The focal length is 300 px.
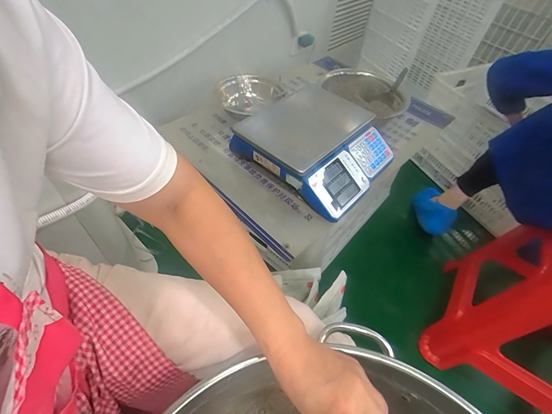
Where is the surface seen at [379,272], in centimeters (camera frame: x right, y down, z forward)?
(40.3, 25.5, 115.8)

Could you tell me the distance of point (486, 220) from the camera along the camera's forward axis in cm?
123.2

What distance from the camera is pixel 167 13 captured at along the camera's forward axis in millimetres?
955

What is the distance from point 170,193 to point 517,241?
0.89m

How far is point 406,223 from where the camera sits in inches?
46.76

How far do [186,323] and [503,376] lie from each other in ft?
2.59

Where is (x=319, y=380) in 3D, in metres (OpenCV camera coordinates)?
(0.042, 0.167, 0.284)

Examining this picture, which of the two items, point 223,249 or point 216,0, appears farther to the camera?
point 216,0

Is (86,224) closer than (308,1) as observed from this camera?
Yes

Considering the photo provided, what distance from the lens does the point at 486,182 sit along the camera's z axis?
0.96 meters

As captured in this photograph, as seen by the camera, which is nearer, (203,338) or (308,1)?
(203,338)

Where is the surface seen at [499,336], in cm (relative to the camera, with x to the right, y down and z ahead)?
(51.7, 30.0, 68.4)

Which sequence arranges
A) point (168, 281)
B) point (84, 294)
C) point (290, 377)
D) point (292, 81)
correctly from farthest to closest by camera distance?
1. point (292, 81)
2. point (168, 281)
3. point (84, 294)
4. point (290, 377)

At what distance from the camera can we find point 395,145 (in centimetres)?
85.5

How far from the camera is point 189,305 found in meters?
0.43

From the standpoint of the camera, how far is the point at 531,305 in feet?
2.05

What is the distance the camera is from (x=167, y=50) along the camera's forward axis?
981 millimetres

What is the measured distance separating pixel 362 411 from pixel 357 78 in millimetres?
899

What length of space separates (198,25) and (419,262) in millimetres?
1122

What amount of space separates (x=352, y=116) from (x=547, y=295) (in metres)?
0.57

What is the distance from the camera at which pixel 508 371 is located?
0.71 metres

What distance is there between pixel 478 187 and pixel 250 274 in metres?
0.96

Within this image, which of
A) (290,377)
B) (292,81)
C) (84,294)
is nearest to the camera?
(290,377)
